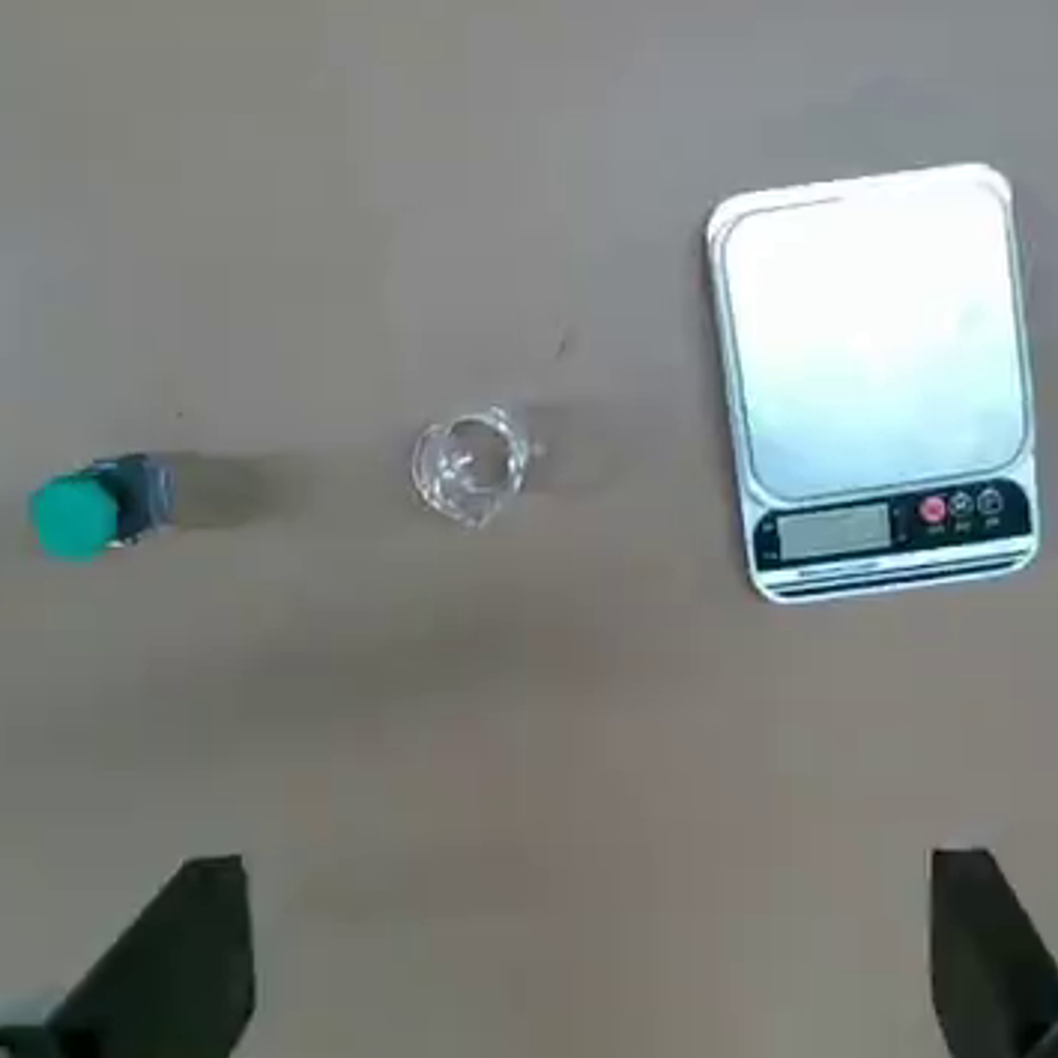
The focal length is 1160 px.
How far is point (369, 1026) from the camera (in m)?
0.628
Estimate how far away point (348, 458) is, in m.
0.585
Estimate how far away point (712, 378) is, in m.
0.583
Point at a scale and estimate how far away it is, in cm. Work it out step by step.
Position in the image: (862, 291)
Opposite edges: (853, 182), (904, 588)
Apparent size = sqrt((904 - 853)**2 + (588 - 182)**2) = 409 px
Physical size ~ 20.1 cm
Depth = focal length * physical size / apparent size = 1160 * 20.1 / 409 = 57.0 cm
